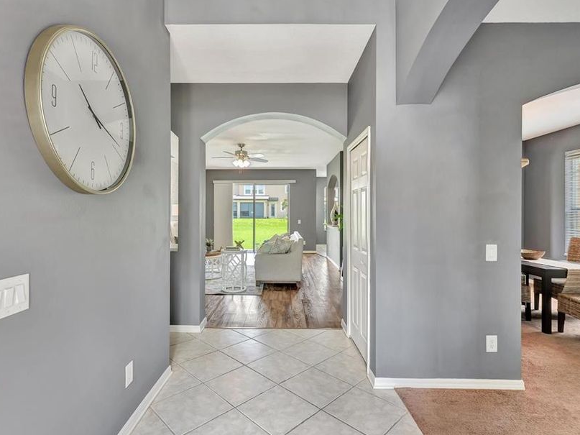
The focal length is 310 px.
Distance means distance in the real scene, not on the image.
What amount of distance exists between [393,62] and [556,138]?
467 centimetres

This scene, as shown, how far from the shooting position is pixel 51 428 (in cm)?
118

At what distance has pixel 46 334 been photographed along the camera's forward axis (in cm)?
116

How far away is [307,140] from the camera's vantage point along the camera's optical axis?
19.4 feet

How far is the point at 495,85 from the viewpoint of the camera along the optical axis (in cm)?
234

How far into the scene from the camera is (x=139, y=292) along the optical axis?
1.92 metres

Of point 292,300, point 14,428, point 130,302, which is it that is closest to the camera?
point 14,428

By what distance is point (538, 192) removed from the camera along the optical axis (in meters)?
5.55

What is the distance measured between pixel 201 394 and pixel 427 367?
5.48 feet

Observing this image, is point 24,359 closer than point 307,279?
Yes

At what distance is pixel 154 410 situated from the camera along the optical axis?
2012 millimetres

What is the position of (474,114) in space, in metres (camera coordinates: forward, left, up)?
(2.33, -1.37, 0.77)

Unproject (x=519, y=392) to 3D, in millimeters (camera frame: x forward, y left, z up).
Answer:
(2340, -1668, -1272)

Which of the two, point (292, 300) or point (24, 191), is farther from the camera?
point (292, 300)

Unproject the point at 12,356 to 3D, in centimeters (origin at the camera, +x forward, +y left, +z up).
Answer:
(101, 94, -47)

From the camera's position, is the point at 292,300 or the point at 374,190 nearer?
the point at 374,190

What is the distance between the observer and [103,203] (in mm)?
1531

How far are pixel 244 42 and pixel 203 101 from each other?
1.00 m

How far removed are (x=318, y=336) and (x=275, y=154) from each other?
4926 millimetres

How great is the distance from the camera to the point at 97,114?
4.56 ft

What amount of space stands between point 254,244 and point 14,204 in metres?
8.93

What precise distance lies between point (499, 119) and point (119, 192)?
2656 mm

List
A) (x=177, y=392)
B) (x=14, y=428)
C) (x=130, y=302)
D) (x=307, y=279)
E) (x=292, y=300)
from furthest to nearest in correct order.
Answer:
(x=307, y=279) → (x=292, y=300) → (x=177, y=392) → (x=130, y=302) → (x=14, y=428)
